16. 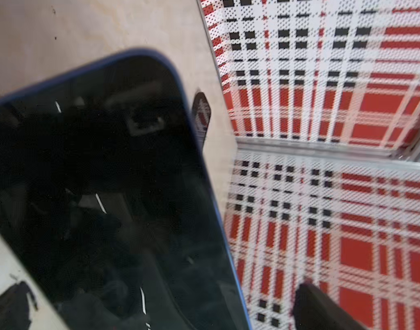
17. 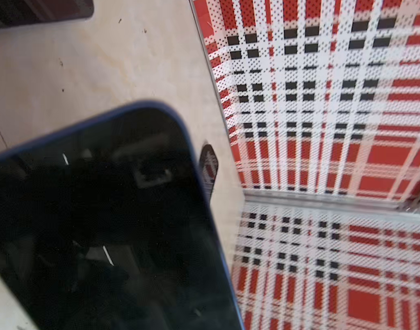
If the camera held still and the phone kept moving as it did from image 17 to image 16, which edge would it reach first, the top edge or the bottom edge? the top edge
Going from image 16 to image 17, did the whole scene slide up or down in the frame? down
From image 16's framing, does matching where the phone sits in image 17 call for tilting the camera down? no
